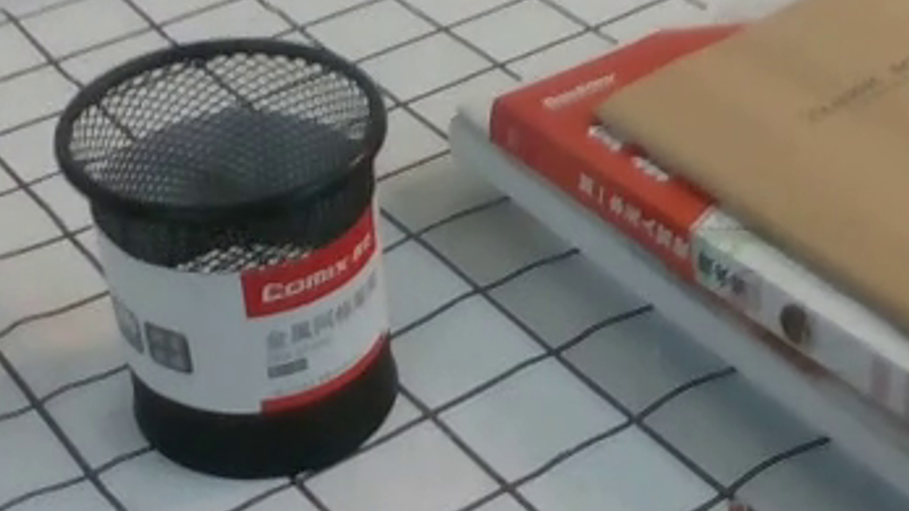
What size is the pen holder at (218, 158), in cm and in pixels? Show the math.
True span ≈ 12.6 cm
Edge pixels: (215, 43), (236, 475)
Apparent span = sqrt((236 - 215)^2 + (475 - 43)^2) = 433 px
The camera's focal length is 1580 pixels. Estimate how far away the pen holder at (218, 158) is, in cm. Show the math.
Depth = focal length * true span / apparent span = 1580 * 12.6 / 433 = 46.0 cm
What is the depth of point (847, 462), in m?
0.456
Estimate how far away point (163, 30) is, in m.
0.676
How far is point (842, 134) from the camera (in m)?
0.475
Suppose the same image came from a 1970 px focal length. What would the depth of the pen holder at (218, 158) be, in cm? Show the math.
Depth = focal length * true span / apparent span = 1970 * 12.6 / 433 = 57.3 cm
